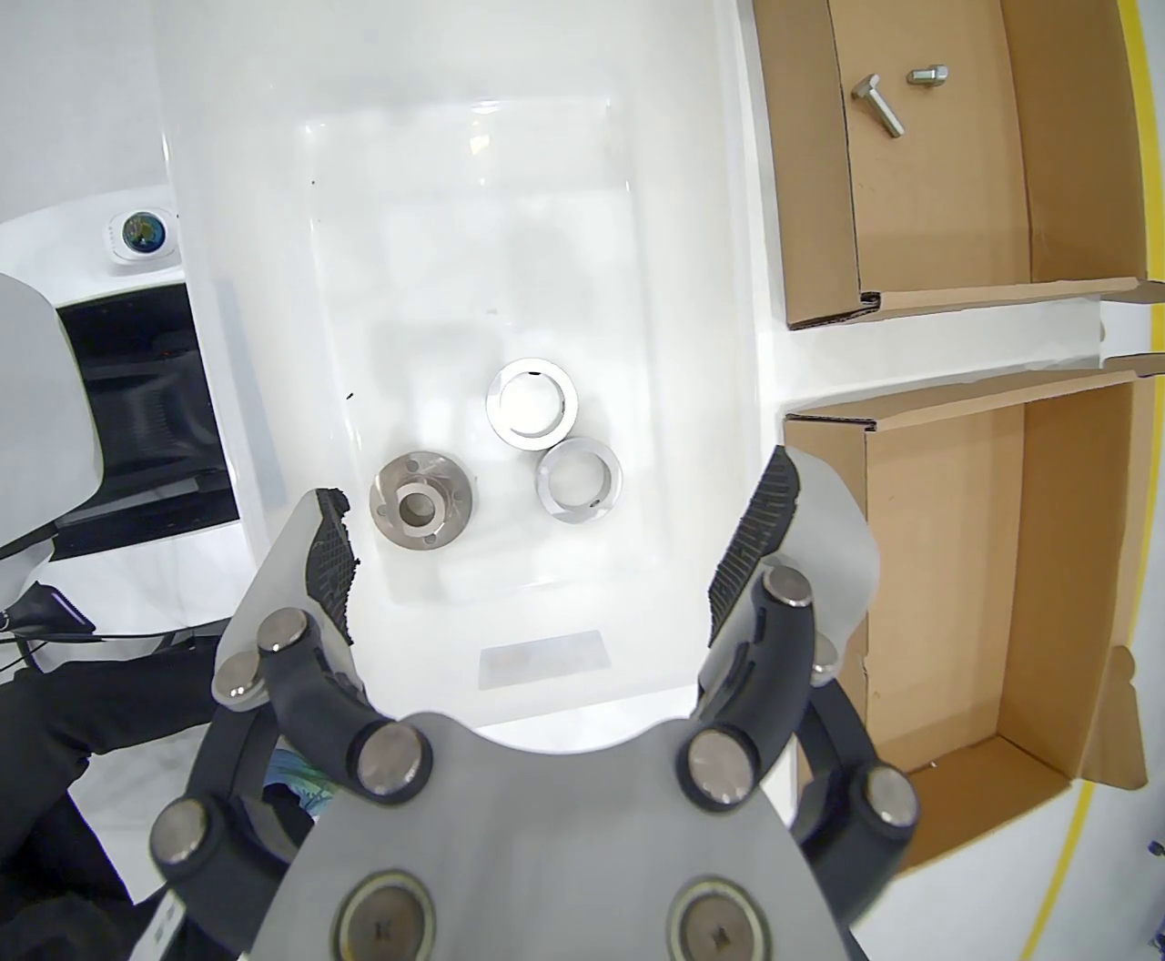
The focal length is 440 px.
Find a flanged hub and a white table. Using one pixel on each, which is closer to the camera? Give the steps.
Flanged hub: pixel (454, 497), depth ≈ 24.4 cm
White table: pixel (941, 351), depth ≈ 27.8 cm
Depths: 24.4 < 27.8
Closer to the camera: flanged hub
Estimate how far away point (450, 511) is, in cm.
24.1
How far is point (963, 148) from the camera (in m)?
0.256
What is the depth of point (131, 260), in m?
0.490
